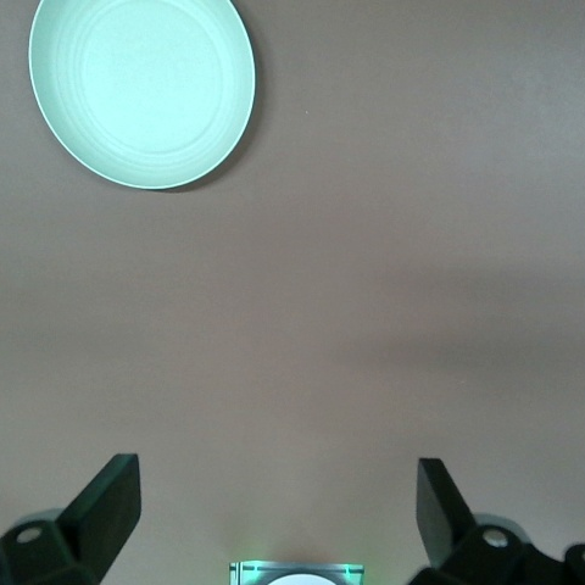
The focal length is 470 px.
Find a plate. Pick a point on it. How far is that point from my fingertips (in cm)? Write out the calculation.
Where the fingertips would meet: pixel (282, 466), depth ~ 16.4 cm
Plate: pixel (144, 82), depth ~ 50.0 cm
Ahead = object depth - fingertip depth = 50.0 - 16.4 = 33.6 cm
Right of the fingertips ~ -17.0 cm
Down from the fingertips ~ -28.6 cm
Straight-line distance = sqrt(ahead**2 + right**2 + down**2) = sqrt(33.6**2 + (-17.0)**2 + (-28.6)**2) = 47.3 cm
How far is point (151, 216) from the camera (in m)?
0.541
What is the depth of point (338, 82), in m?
0.506
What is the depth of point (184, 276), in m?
0.561
